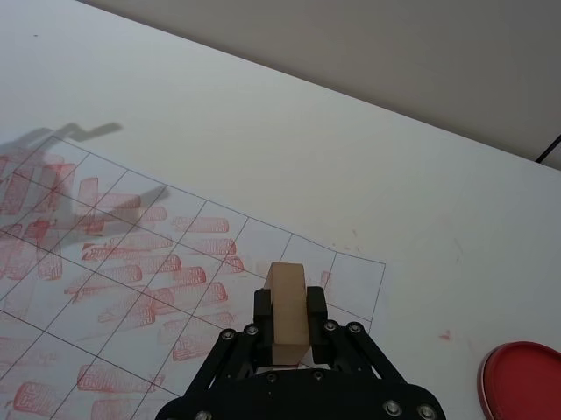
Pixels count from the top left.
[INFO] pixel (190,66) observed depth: 35 centimeters
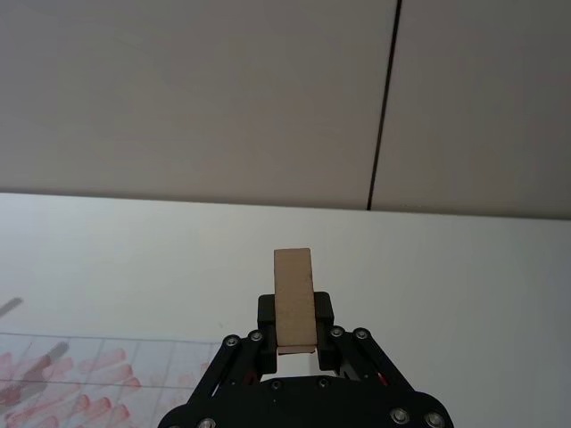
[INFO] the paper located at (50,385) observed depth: 29 centimeters
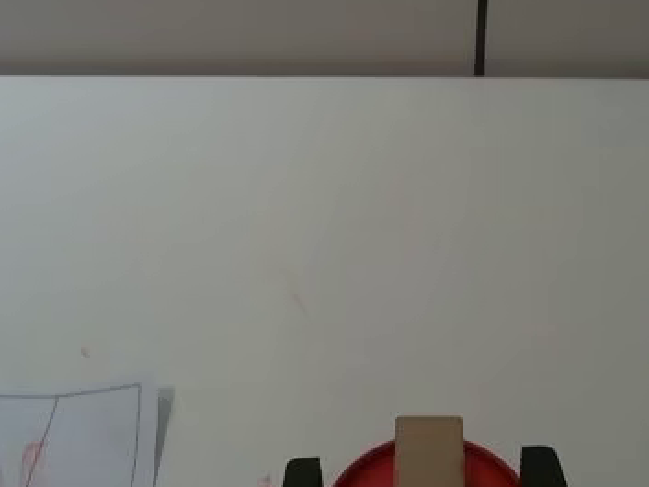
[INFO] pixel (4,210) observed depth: 32 centimeters
